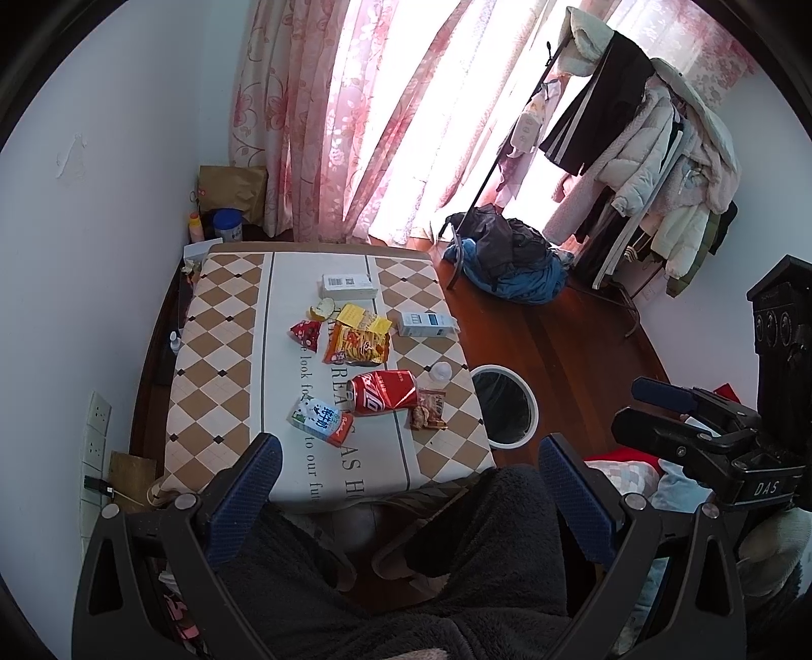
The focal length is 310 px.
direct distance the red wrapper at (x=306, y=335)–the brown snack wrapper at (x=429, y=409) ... 256 mm
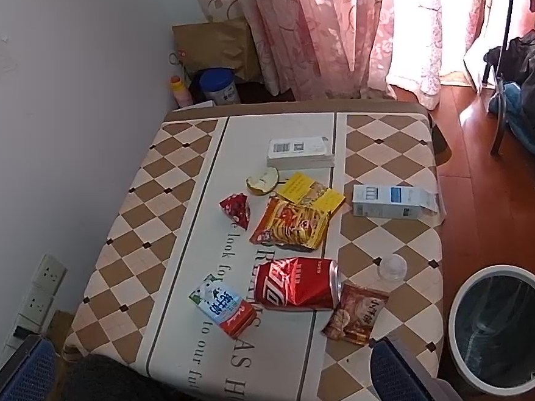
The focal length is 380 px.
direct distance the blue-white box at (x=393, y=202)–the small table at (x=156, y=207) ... 420 mm
